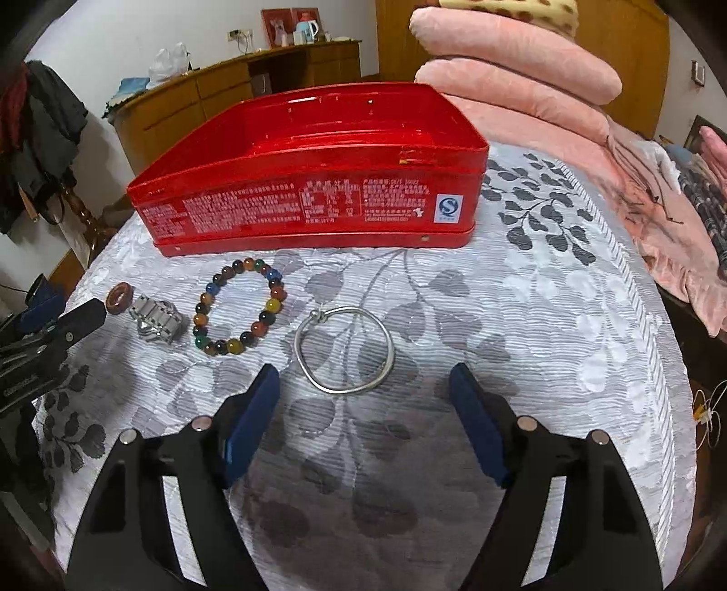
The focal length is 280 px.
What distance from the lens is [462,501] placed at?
0.085 meters

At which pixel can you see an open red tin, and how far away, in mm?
(296,205), 149 mm

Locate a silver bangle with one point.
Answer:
(339, 388)

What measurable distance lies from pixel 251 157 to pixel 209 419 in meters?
0.123

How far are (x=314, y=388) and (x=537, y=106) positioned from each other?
0.873m

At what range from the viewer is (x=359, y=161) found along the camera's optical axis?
0.417 ft

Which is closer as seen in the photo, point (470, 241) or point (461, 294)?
point (461, 294)

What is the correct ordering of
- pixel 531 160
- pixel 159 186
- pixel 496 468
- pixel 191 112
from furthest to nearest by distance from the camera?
pixel 191 112 > pixel 531 160 > pixel 159 186 > pixel 496 468

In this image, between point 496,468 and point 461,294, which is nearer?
point 496,468

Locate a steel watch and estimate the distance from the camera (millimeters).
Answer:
(157, 321), 130 millimeters

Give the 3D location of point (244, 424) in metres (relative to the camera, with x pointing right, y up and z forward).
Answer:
(-0.038, -0.040, 0.076)

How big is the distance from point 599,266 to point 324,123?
1.093 feet

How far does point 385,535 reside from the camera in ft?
0.261

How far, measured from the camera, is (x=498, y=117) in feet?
1.793

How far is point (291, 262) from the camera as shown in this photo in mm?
169

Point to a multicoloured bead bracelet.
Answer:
(271, 303)

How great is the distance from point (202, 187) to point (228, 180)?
0.020 metres

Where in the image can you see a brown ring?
(114, 306)

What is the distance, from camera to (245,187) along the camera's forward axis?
139mm

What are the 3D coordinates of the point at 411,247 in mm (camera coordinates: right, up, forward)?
(29, 32, 172)

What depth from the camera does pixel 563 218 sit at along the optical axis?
0.190 meters

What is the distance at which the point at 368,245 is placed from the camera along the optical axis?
6.73 inches
